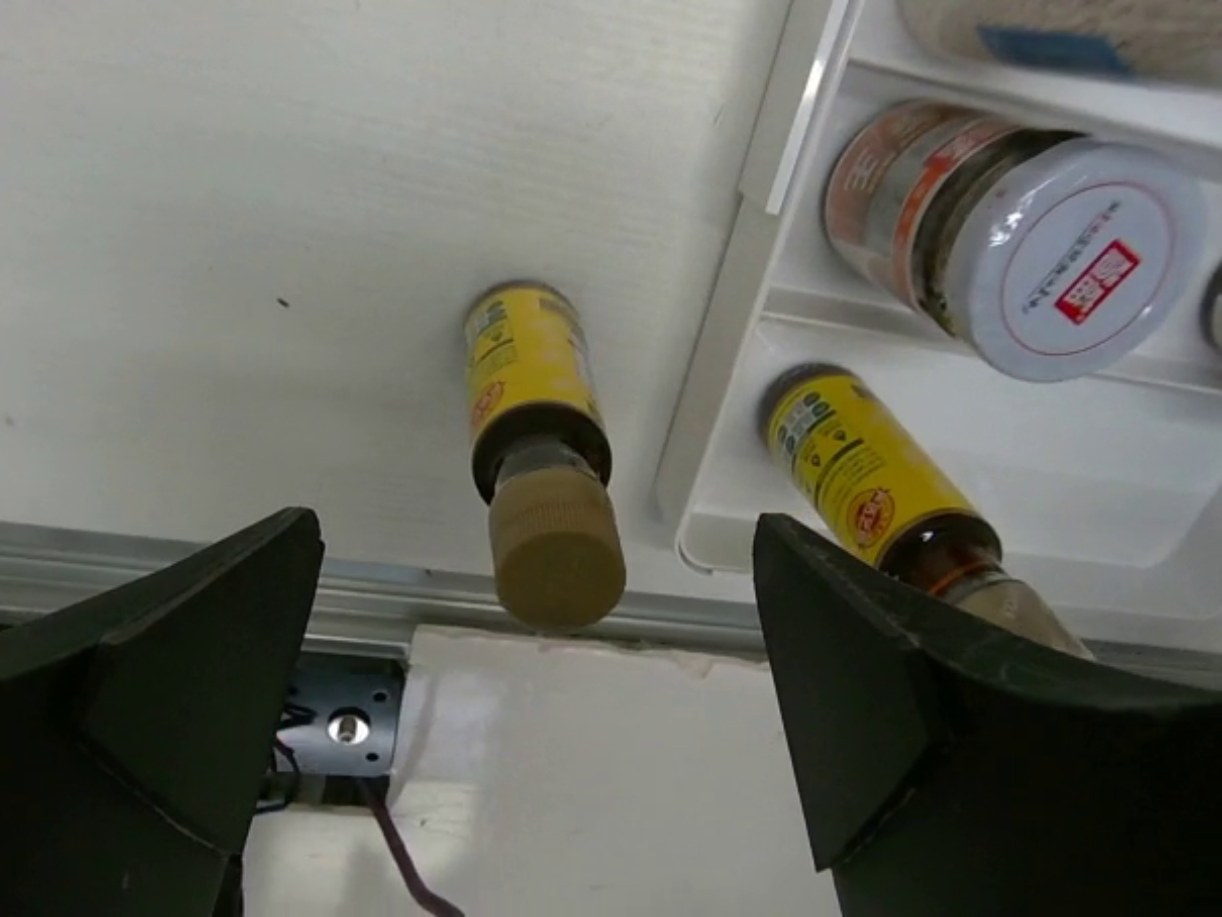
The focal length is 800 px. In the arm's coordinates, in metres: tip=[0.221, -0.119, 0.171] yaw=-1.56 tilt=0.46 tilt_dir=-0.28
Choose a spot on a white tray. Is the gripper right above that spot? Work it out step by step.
White tray: at (1093, 473)
Going straight down, the gripper lands at: (507, 396)
Gap right in the image ≈ 0.265 m
Gap up in the image ≈ -0.087 m
Image right, in the arm's axes = (cos(yaw), sin(yaw)) = (cos(-1.56), sin(-1.56)) = (0.011, -1.000)
Image up, in the arm's axes = (-sin(yaw), cos(yaw)) = (1.000, 0.011)
Move = gap right · image right + gap up · image up = 0.265 · (0.011, -1.000) + (-0.087) · (1.000, 0.011) = (-0.084, -0.266) m
New position = tip + move = (0.221, -0.119) + (-0.084, -0.266) = (0.137, -0.385) m
Distance to move = √((-0.084)² + (-0.266)²) = 0.279 m
Lined up (within 0.02 m)? 0.279 ≥ 0.02, so no
